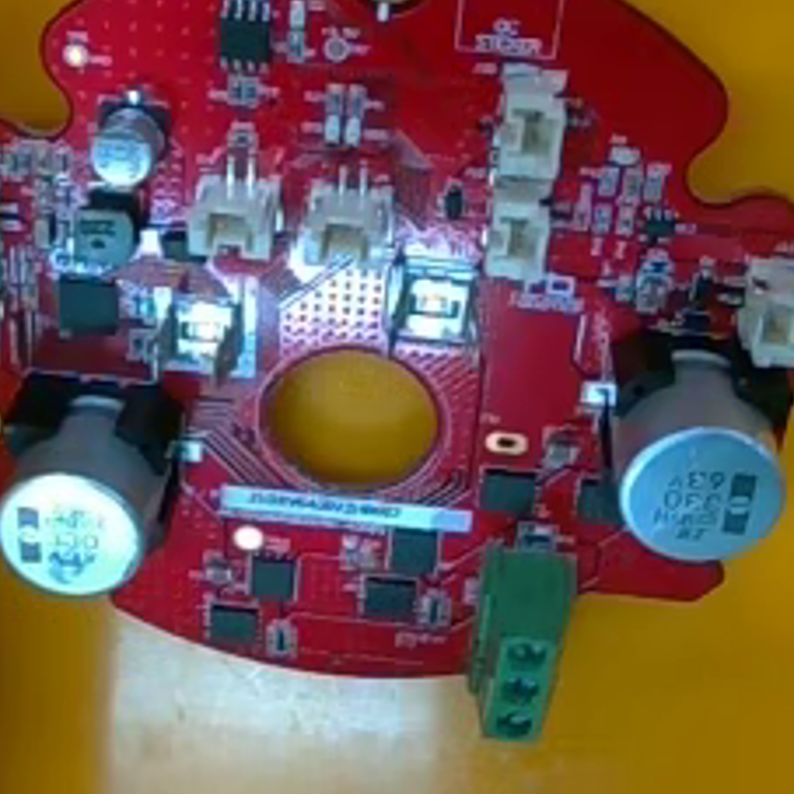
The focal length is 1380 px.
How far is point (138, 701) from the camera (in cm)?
17.3
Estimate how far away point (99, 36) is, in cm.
13.1
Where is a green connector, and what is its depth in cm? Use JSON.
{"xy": [519, 617], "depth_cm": 14.7}
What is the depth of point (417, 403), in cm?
15.2
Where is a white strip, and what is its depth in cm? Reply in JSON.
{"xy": [292, 508], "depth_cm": 15.5}
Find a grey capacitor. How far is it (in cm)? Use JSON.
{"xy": [690, 463], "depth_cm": 12.9}
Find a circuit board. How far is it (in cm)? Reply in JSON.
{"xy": [498, 183], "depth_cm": 13.1}
